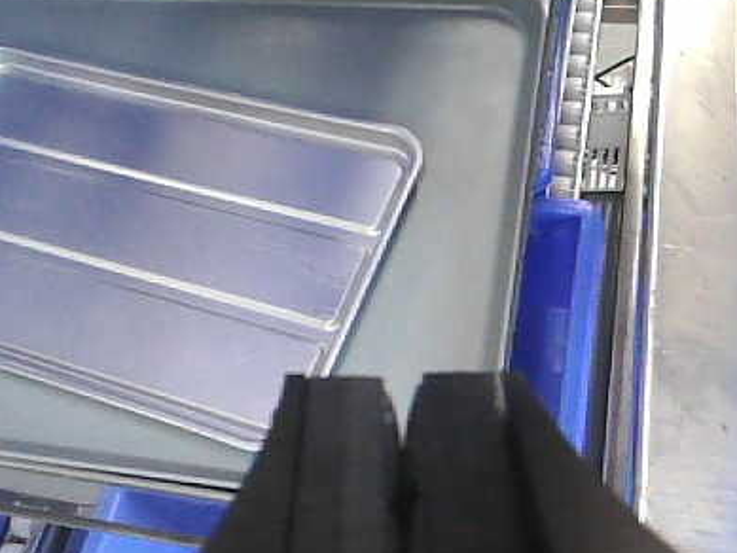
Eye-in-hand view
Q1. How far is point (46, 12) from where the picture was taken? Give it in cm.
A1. About 50.6 centimetres

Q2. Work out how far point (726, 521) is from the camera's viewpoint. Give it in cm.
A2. About 28.8 centimetres

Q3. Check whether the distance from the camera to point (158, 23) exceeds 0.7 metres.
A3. No

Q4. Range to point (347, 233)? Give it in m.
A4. About 0.390 metres

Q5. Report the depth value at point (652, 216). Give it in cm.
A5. About 34.3 centimetres

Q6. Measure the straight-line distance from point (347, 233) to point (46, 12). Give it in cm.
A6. About 24.1 centimetres

